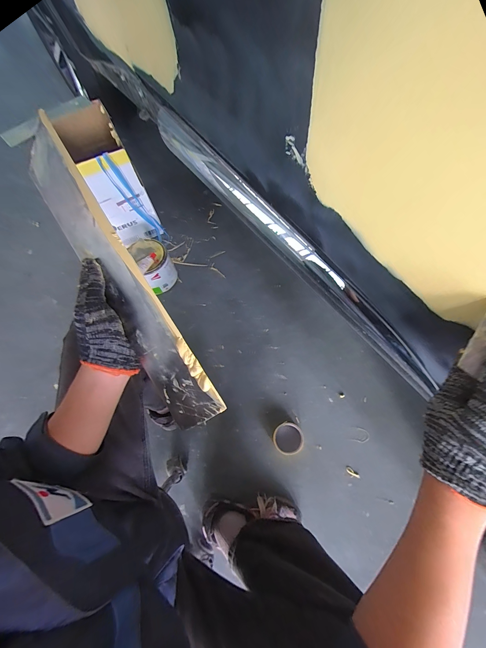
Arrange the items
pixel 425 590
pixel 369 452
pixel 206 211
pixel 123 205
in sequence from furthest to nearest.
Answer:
pixel 206 211 → pixel 123 205 → pixel 369 452 → pixel 425 590

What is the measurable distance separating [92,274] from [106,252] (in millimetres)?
31

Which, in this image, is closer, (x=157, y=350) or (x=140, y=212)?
(x=157, y=350)

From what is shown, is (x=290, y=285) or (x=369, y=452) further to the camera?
(x=290, y=285)

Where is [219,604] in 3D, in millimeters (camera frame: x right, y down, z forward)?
(-36, 439, 404)

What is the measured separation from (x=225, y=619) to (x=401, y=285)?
1.794 feet

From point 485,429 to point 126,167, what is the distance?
1052mm

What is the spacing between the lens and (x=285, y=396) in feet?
2.691

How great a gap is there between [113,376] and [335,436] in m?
0.686

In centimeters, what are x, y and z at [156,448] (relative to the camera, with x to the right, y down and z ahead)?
(-26.3, 38.2, 79.1)

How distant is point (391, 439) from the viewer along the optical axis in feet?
2.406

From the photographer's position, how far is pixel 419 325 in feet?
1.170

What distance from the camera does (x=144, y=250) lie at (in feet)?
3.129

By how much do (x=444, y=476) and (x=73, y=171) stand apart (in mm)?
510

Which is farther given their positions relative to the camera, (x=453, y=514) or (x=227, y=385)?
(x=227, y=385)

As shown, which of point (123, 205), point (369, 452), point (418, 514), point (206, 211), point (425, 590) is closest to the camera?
point (425, 590)

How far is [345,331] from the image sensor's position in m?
0.906

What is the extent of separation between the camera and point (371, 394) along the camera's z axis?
0.797 metres

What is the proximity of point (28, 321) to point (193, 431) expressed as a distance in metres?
0.827

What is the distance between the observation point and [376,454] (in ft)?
2.400

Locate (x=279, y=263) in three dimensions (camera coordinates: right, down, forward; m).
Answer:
(0.139, -0.227, 0.975)

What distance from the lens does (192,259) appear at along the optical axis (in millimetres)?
1076

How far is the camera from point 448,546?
0.768 ft
